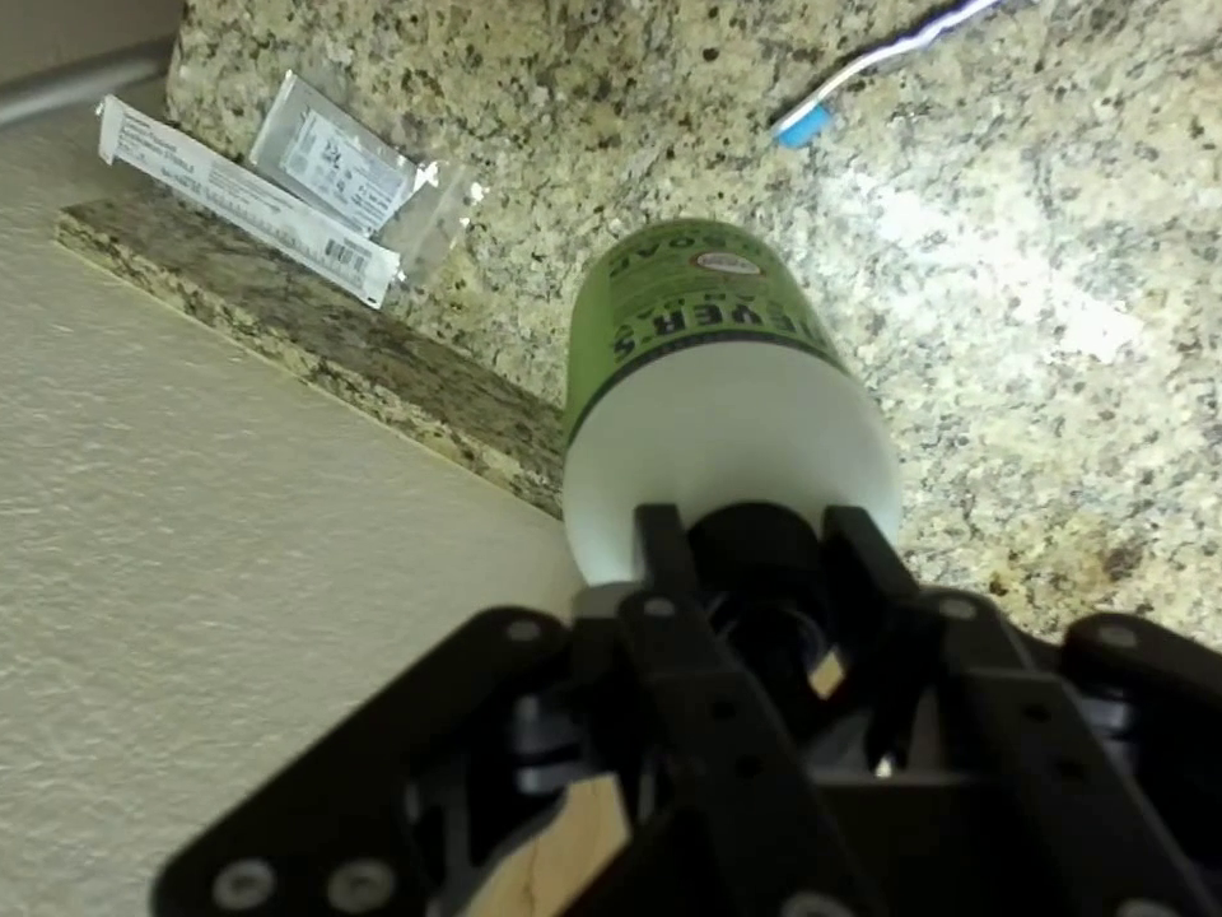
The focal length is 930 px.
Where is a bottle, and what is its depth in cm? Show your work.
Pixel: (721, 412)
Edges: (565, 415), (845, 369)
Apparent size = √((845 − 565)² + (415 − 369)²) = 284 px
Real size ≈ 5.8 cm
Distance = focal length × real size / apparent size = 930 × 5.8 / 284 = 19.0 cm
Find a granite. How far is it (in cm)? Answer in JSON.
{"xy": [1054, 208], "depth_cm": 42.7}
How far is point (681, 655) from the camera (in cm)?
11.4
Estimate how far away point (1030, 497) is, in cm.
48.4
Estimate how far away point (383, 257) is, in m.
0.503
